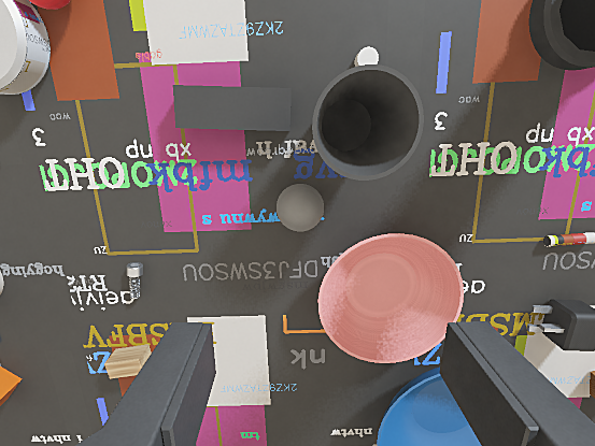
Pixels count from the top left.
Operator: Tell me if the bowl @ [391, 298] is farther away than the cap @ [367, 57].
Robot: Yes.
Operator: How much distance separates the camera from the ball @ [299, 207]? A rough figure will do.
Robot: Around 28 centimetres.
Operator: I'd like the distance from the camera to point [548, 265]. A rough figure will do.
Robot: Around 35 centimetres.
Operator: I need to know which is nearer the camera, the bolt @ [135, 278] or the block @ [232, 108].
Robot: The block.
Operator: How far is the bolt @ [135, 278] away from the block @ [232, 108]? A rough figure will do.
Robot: Around 19 centimetres.
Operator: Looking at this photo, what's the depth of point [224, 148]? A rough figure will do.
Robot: Around 31 centimetres.
